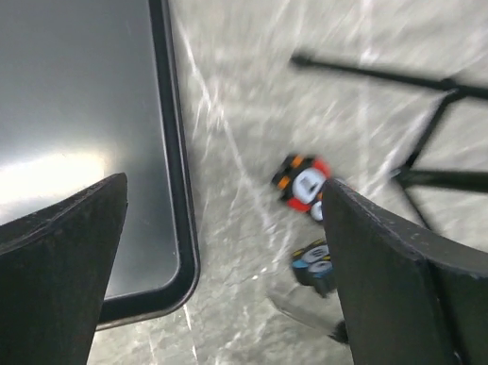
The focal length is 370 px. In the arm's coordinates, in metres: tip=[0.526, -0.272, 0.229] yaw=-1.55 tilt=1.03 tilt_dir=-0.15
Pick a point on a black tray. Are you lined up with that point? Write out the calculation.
Black tray: at (58, 95)
Spot straight below the gripper: (174, 186)
Gap right in the image ≈ -0.101 m
Gap up in the image ≈ 0.076 m
Image right, in the arm's axes = (cos(yaw), sin(yaw)) = (cos(-1.55), sin(-1.55)) = (0.021, -1.000)
Image up, in the arm's axes = (-sin(yaw), cos(yaw)) = (1.000, 0.021)
Move = gap right * image right + gap up * image up = -0.101 * (0.021, -1.000) + 0.076 * (1.000, 0.021) = (0.074, 0.103) m
Goal = tip + move = (0.526, -0.272) + (0.074, 0.103) = (0.600, -0.169) m
Distance to move = sqrt(0.074^2 + 0.103^2) = 0.127 m
Lined up (within 0.02 m)? 0.127 >= 0.02, so no
